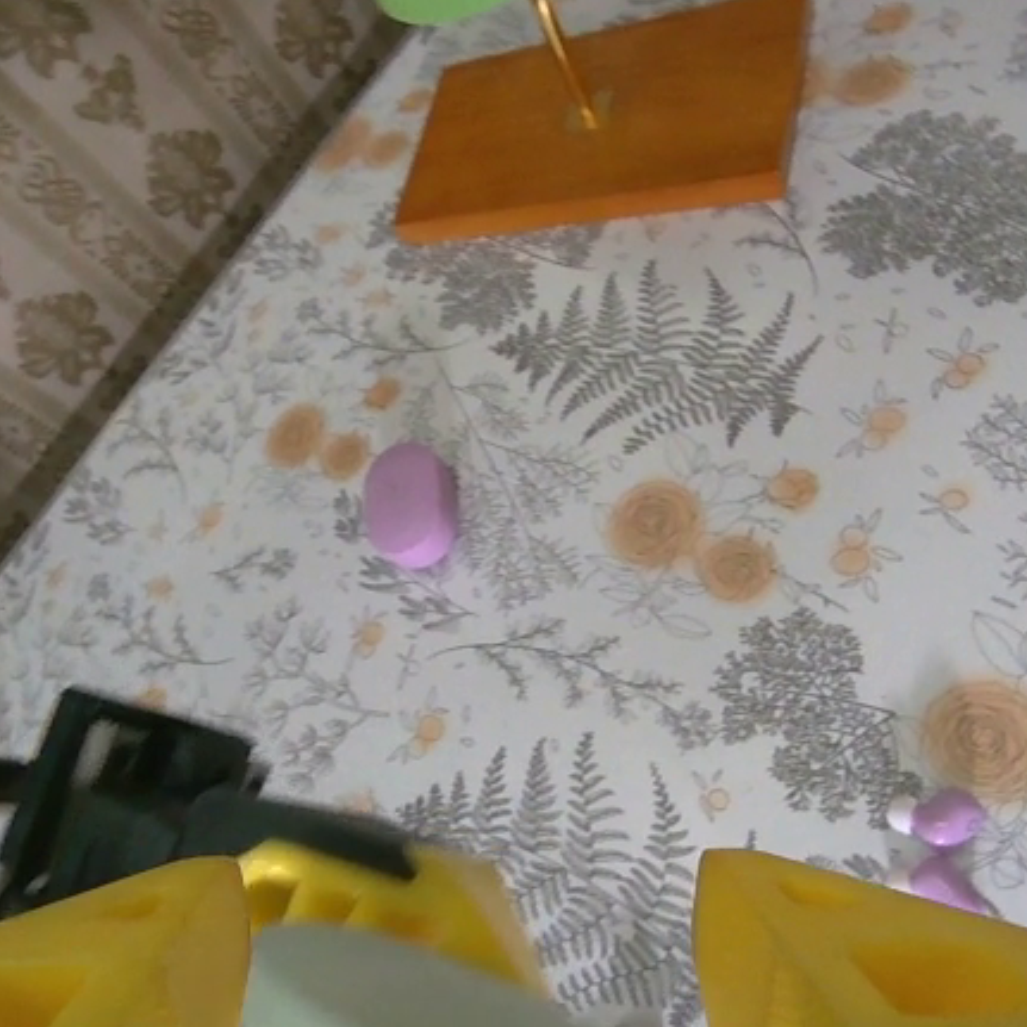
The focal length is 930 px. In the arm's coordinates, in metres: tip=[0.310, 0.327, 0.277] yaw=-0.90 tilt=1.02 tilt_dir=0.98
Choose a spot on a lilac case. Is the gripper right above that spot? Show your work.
Lilac case: at (413, 503)
Going straight down, the gripper lands at: (825, 1003)
Error right in the image: about -0.135 m
Error up in the image: about 0.208 m
Image right, in the arm's axes = (cos(yaw), sin(yaw)) = (cos(-0.90), sin(-0.90)) = (0.622, -0.783)
Image up, in the arm's axes = (-sin(yaw), cos(yaw)) = (0.783, 0.622)
Move = error right * image right + error up * image up = -0.135 * (0.622, -0.783) + 0.208 * (0.783, 0.622) = (0.079, 0.235) m
Target = tip + move = (0.310, 0.327) + (0.079, 0.235) = (0.389, 0.562) m
Length of the move = sqrt(0.079^2 + 0.235^2) = 0.248 m
Lined up (within 0.02 m)? 0.248 >= 0.02, so no
